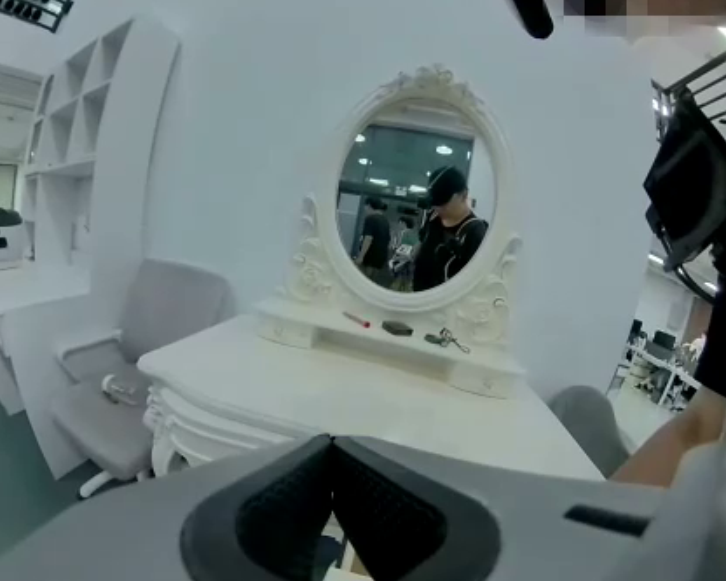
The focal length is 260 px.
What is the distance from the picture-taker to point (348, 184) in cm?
75.7

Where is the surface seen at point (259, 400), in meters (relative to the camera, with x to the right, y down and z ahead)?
(-0.190, 0.205, 0.437)

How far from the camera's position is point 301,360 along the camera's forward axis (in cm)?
63.0

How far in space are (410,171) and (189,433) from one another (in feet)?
2.761

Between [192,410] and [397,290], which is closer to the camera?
[192,410]

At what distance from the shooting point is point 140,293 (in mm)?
849

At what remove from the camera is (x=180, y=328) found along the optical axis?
797mm

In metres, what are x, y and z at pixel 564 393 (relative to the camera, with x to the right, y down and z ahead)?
(0.661, 0.317, 0.726)

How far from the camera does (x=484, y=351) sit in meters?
0.701

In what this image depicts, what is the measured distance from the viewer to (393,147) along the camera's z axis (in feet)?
2.397

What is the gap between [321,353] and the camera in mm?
698

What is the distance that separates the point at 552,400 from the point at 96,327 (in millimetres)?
1680

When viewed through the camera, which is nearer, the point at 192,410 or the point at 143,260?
the point at 192,410

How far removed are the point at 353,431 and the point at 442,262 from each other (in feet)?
1.731

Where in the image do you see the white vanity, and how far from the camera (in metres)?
(339, 393), 0.528 metres

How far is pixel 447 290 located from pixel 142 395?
1046mm

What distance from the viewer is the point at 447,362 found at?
651 millimetres

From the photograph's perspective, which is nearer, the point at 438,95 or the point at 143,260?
the point at 438,95
